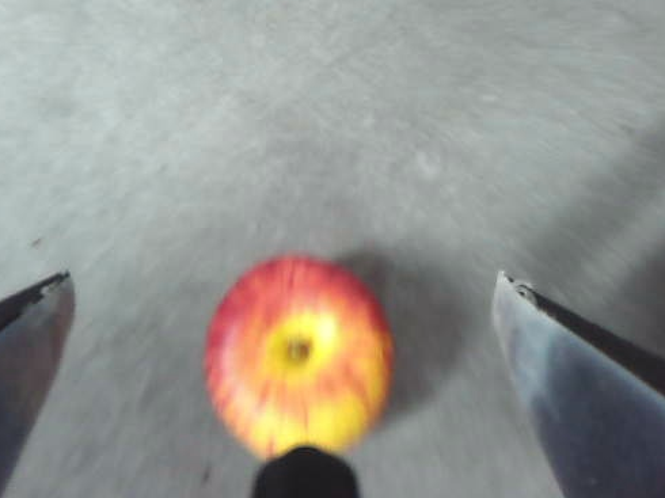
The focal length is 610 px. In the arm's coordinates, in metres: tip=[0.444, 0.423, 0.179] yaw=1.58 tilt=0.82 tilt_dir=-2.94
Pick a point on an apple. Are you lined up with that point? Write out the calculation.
Apple: at (297, 362)
Where the gripper would land, going straight down: (342, 346)
Offset right in the picture ≈ -0.016 m
Offset up in the picture ≈ -0.004 m
Picture right, in the arm's axes = (cos(yaw), sin(yaw)) = (cos(1.58), sin(1.58)) = (-0.009, 1.000)
Picture up, in the arm's axes = (-sin(yaw), cos(yaw)) = (-1.000, -0.009)
Move = offset right × picture right + offset up × picture up = -0.016 × (-0.009, 1.000) + (-0.004) × (-1.000, -0.009) = (0.004, -0.016) m
Target = tip + move = (0.444, 0.423) + (0.004, -0.016) = (0.448, 0.407) m
Distance to move = √(0.004² + (-0.016)²) = 0.016 m
Lined up (within 0.02 m)? 0.016 < 0.02, so yes
